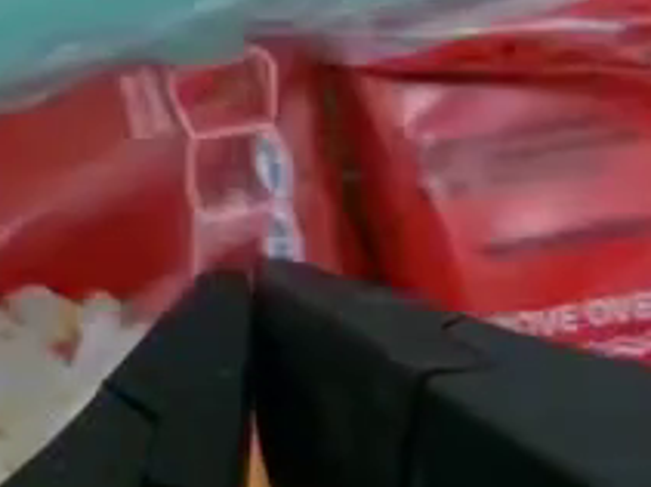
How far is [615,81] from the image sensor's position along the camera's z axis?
0.14 meters

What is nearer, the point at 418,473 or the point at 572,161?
the point at 418,473

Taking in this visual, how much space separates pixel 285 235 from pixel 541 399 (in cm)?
7.8

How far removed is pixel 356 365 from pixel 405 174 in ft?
0.20

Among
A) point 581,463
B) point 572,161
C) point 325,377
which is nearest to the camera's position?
point 581,463

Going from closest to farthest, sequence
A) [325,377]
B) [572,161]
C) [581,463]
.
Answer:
[581,463], [325,377], [572,161]

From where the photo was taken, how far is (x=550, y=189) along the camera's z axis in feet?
0.47

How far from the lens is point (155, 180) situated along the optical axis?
0.446ft

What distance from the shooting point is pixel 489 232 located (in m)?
0.14

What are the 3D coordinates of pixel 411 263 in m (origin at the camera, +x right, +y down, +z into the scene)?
(0.011, 0.002, 0.138)

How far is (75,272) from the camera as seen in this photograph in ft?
0.44

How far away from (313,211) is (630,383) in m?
0.08

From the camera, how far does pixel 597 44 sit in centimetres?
14.5

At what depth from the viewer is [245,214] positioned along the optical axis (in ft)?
0.45

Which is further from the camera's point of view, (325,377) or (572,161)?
(572,161)

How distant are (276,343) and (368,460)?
24mm

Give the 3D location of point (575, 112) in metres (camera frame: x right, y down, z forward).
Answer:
(0.034, -0.018, 0.144)

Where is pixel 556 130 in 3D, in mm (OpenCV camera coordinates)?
(31, -16, 143)

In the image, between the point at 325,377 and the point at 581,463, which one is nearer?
the point at 581,463

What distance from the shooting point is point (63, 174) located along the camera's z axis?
13.4cm

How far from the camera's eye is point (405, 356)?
0.07 m

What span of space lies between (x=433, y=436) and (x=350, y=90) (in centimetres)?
8.0

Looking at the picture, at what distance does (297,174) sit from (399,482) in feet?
0.26
